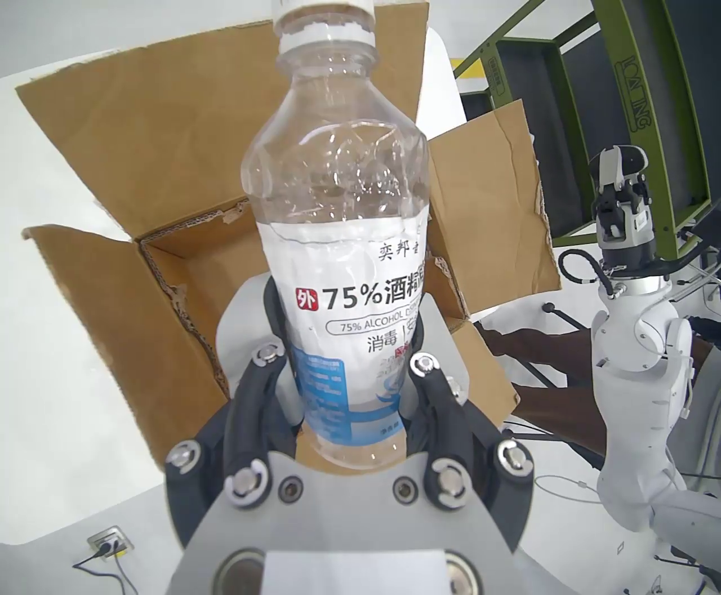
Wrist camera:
Is the bottle located at column 336, row 169 nearer to the point the photo was taken from than the spot at pixel column 177, row 90? Answer yes or no.
Answer:
yes
what depth is the spot at pixel column 374, row 276 at
(in millimetres)
Answer:
About 84 mm.
The spot at pixel column 312, row 142 is how far from the bottle located at column 336, row 169, in millimetres?
Answer:
roughly 10 mm
Tell me how far into the scene the spot at pixel column 222, row 28 sits, measured from the camera. (in millimetres)
Answer:
The spot at pixel column 222, row 28 sits about 157 mm away.
The spot at pixel column 568, row 327 — depth, in millimetres?
Answer:
The camera is 1653 mm from the spot at pixel column 568, row 327.
How far does the spot at pixel column 120, row 169 lie from the point of view of this shot, in millimetres?
Answer:
It's roughly 181 mm from the lens.
What's the camera's distance to the spot at pixel column 475, row 187, in millimetres?
Answer:
That's 316 mm.
Range to the spot at pixel column 312, row 142, in millimetres?
Answer:
I'd say 72 mm.
